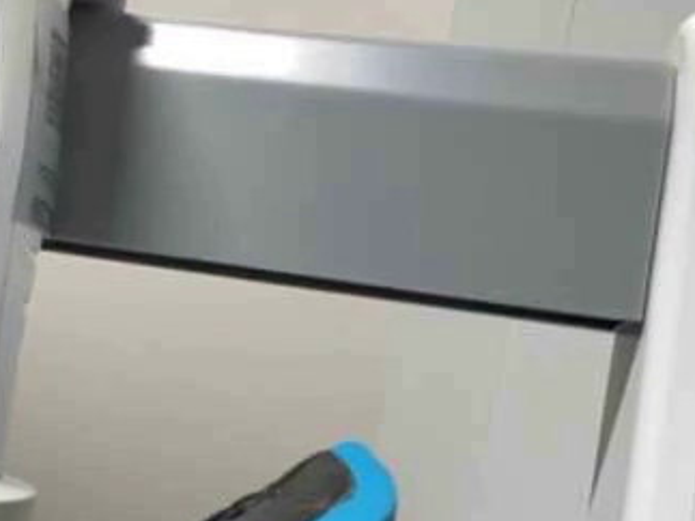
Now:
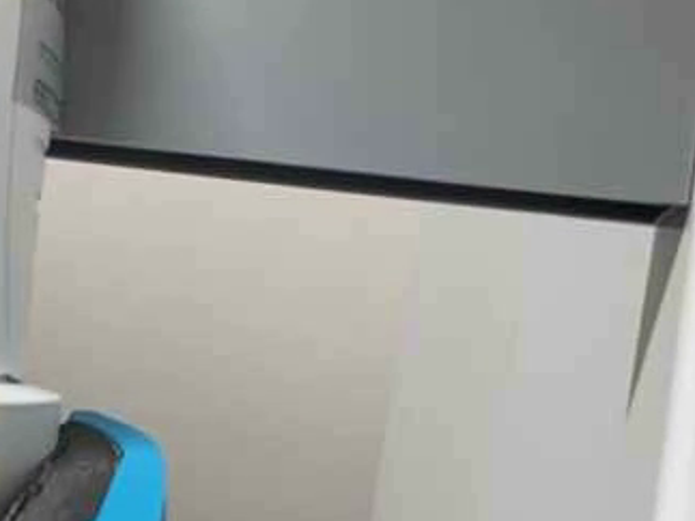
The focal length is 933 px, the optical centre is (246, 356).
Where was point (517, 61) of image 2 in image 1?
[487, 179]
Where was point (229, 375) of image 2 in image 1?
[214, 420]
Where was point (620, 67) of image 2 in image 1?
[582, 188]
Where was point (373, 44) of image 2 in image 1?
[353, 159]
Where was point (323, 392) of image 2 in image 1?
[307, 439]
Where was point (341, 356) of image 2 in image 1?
[325, 403]
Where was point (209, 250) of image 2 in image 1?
[197, 297]
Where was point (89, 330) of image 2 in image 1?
[76, 373]
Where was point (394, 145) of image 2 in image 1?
[373, 253]
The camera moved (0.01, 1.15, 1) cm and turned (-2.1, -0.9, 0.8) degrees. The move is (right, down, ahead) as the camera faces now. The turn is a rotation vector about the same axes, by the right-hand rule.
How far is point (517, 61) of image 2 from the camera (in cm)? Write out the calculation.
Same point in image 1: (487, 179)
Lens distortion: small
Corrected for the turn = (487, 179) rotated by (2.1, 0.9, -0.8) degrees = (502, 139)
Shift in y = 139 - 61 = 78 px
Pixels from centre = 139 - 356 = -217 px
Depth = (focal length * move down - pixels from centre * move ahead) / shift = (933 * 1.15 - (-217) * 1) / 78 = (1072.95 - (-217)) / 78 = 1289.95 / 78 = 16.5 cm
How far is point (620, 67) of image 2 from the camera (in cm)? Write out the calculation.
Same point in image 1: (582, 188)
Lens distortion: small
Corrected for the turn = (582, 188) rotated by (2.1, 0.9, -0.8) degrees = (599, 146)
Shift in y = 146 - 67 = 79 px
Pixels from centre = 146 - 356 = -210 px
Depth = (focal length * move down - pixels from centre * move ahead) / shift = (933 * 1.15 - (-210) * 1) / 79 = (1072.95 - (-210)) / 79 = 1282.95 / 79 = 16.2 cm
